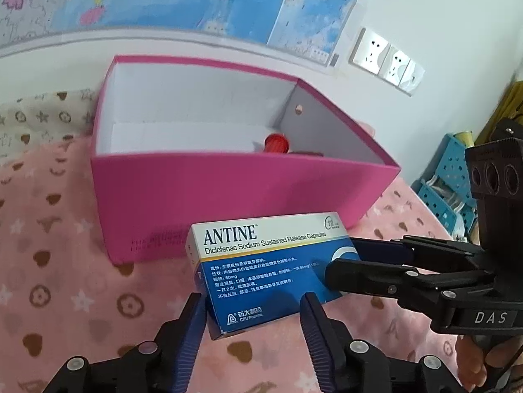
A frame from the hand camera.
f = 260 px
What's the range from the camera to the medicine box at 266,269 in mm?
about 130 mm
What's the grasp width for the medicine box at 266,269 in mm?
about 56 mm
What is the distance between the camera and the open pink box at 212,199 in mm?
about 166 mm
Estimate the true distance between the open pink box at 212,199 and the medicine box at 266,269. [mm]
about 64 mm
